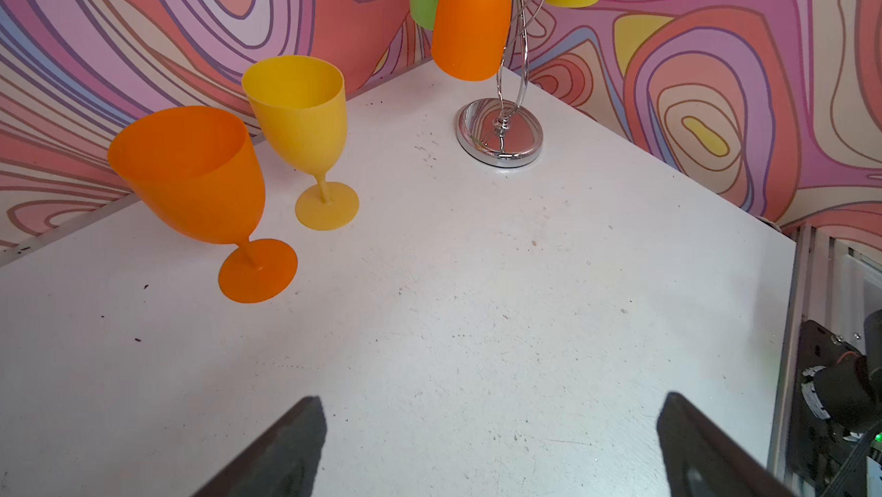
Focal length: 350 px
> Suppose the left side of the image were blacked out. Would the orange goblet at 182,154 be hidden?
yes
> After mirroring the image left-to-right, is the orange goblet at 182,154 on the right or left side?
right
